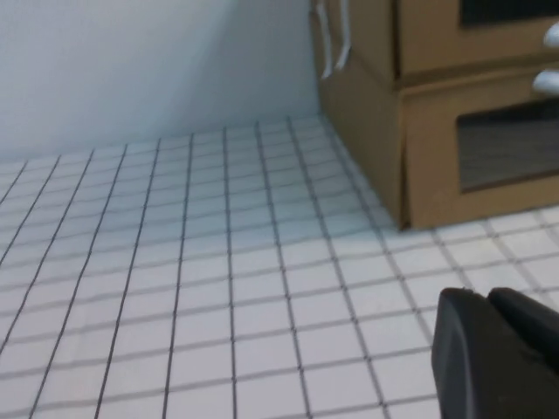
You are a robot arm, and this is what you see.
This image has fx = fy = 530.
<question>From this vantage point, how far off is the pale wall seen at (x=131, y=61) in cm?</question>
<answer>around 65.1 cm</answer>
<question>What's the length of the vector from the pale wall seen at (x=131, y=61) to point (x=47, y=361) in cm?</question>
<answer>around 39.5 cm</answer>
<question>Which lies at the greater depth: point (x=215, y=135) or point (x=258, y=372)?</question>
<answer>point (x=215, y=135)</answer>
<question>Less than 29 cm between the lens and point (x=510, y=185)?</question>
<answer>no</answer>
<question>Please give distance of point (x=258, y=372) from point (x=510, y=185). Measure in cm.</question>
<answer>around 26.5 cm</answer>
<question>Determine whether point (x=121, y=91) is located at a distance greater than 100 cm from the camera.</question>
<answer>no</answer>
